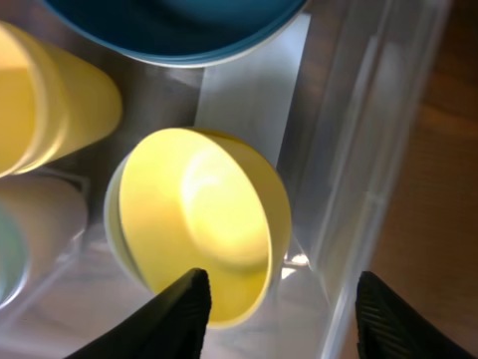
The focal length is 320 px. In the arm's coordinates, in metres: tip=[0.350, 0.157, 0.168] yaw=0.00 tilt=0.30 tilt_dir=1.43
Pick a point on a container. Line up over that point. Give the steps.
Container: at (373, 36)
Spot straight below the gripper: (272, 217)
Gap right in the picture ≈ 0.081 m
Gap up in the picture ≈ 0.124 m
Picture right, in the arm's axes = (cos(yaw), sin(yaw)) = (cos(0.00), sin(0.00)) = (1.000, 0.000)
Picture up, in the arm's axes = (-sin(yaw), cos(yaw)) = (0.000, 1.000)
Move = gap right × picture right + gap up × picture up = 0.081 × (1.000, 0.000) + 0.124 × (0.000, 1.000) = (0.081, 0.124) m
Goal = tip + move = (0.350, 0.157) + (0.081, 0.124) = (0.431, 0.281) m
Distance to move = √(0.081² + 0.124²) = 0.148 m
Lined up to begin with (within 0.02 m)? 0.148 ≥ 0.02, so no
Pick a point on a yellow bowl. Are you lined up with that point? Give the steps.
Yellow bowl: at (205, 208)
Spot straight below the gripper: (272, 217)
Gap right in the picture ≈ -0.050 m
Gap up in the picture ≈ -0.009 m, ignoring height (the point only appears above the landing spot because of the viewpoint)
Picture right, in the arm's axes = (cos(yaw), sin(yaw)) = (cos(0.00), sin(0.00)) = (1.000, 0.000)
Picture up, in the arm's axes = (-sin(yaw), cos(yaw)) = (0.000, 1.000)
Move = gap right × picture right + gap up × picture up = -0.050 × (1.000, 0.000) + (-0.009) × (0.000, 1.000) = (-0.050, -0.009) m
Goal = tip + move = (0.350, 0.157) + (-0.050, -0.009) = (0.300, 0.148) m
Distance to move = √((-0.050)² + (-0.009)²) = 0.051 m
Lined up (within 0.02 m)? 0.051 ≥ 0.02, so no
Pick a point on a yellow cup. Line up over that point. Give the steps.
Yellow cup: at (44, 106)
Spot straight below the gripper: (272, 217)
Gap right in the picture ≈ -0.109 m
Gap up in the picture ≈ 0.060 m
Picture right, in the arm's axes = (cos(yaw), sin(yaw)) = (cos(0.00), sin(0.00)) = (1.000, 0.000)
Picture up, in the arm's axes = (-sin(yaw), cos(yaw)) = (0.000, 1.000)
Move = gap right × picture right + gap up × picture up = -0.109 × (1.000, 0.000) + 0.060 × (0.000, 1.000) = (-0.109, 0.060) m
Goal = tip + move = (0.350, 0.157) + (-0.109, 0.060) = (0.241, 0.217) m
Distance to move = √((-0.109)² + 0.060²) = 0.124 m
Lined up to begin with (within 0.02 m)? 0.124 ≥ 0.02, so no
